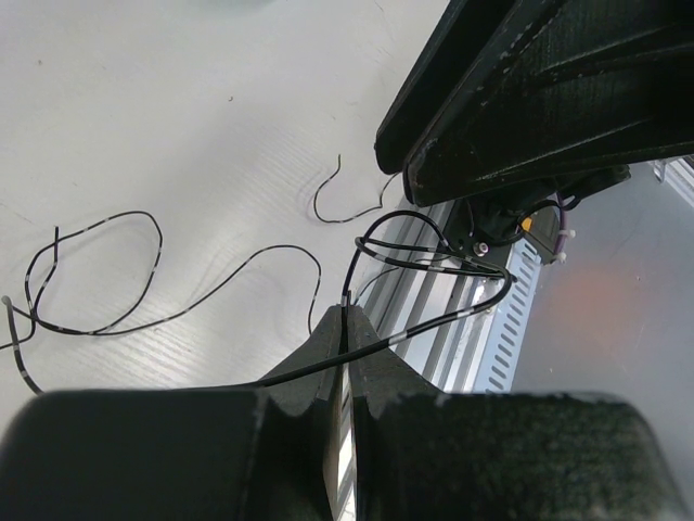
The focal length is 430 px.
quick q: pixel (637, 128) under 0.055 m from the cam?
nope
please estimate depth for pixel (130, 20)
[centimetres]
30.3 cm from the camera.
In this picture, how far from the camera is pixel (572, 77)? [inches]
Close to 3.6 in.
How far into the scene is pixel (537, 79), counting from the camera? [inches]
About 3.5 in.
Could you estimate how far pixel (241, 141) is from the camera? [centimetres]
31.6 cm from the camera.
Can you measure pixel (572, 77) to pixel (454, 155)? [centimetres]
It's about 2.9 cm.
